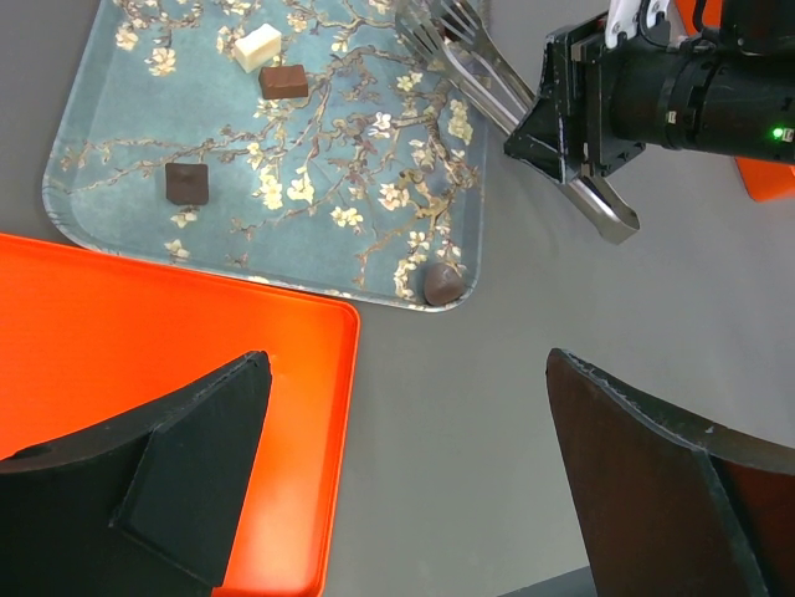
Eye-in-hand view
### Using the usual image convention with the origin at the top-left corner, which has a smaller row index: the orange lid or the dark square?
The dark square

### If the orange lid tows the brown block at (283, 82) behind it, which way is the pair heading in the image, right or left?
Left

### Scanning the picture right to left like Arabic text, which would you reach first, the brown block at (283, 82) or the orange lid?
The brown block

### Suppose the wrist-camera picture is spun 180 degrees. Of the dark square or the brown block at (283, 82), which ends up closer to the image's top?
The dark square

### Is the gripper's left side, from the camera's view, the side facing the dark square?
Yes

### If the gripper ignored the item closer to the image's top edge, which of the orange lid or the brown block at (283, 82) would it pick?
The orange lid

